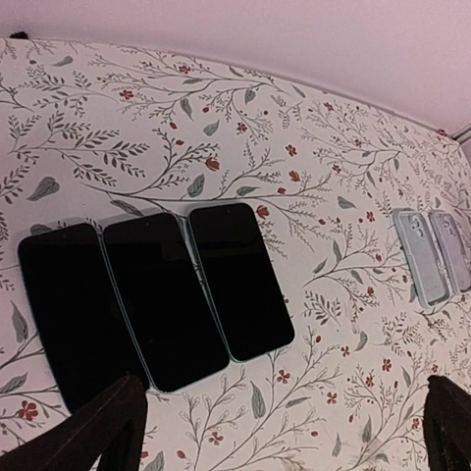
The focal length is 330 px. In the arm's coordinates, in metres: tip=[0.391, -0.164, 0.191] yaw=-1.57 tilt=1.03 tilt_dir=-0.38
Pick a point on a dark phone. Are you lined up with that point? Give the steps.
Dark phone: at (81, 326)
Spot straight below the gripper: (162, 388)
Error right in the picture ≈ -0.069 m
Error up in the picture ≈ 0.038 m
Picture right, in the arm's axes = (cos(yaw), sin(yaw)) = (cos(-1.57), sin(-1.57)) = (0.001, -1.000)
Picture up, in the arm's axes = (-sin(yaw), cos(yaw)) = (1.000, 0.001)
Move = error right × picture right + error up × picture up = -0.069 × (0.001, -1.000) + 0.038 × (1.000, 0.001) = (0.038, 0.069) m
Target = tip + move = (0.391, -0.164) + (0.038, 0.069) = (0.429, -0.095) m
Distance to move = √(0.038² + 0.069²) = 0.079 m
Lined up (within 0.02 m)? 0.079 ≥ 0.02, so no
